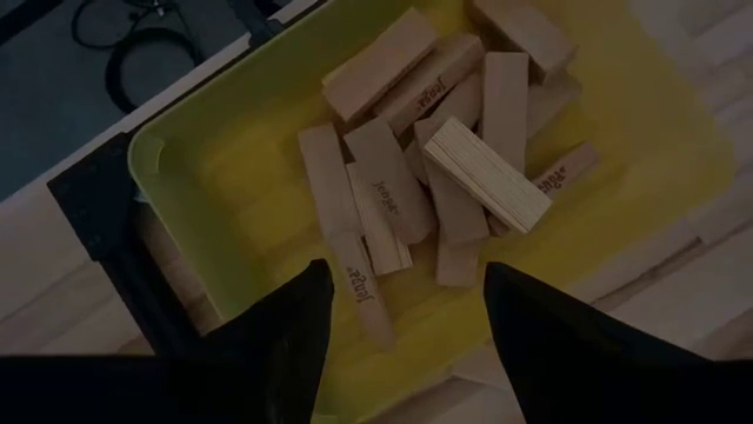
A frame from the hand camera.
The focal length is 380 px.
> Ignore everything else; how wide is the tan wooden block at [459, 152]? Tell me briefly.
Just about 2.5 centimeters.
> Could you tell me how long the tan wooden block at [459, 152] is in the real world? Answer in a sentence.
I'd say 7.1 centimeters.
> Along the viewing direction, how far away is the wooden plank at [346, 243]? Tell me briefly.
Depth: 22.0 centimeters.
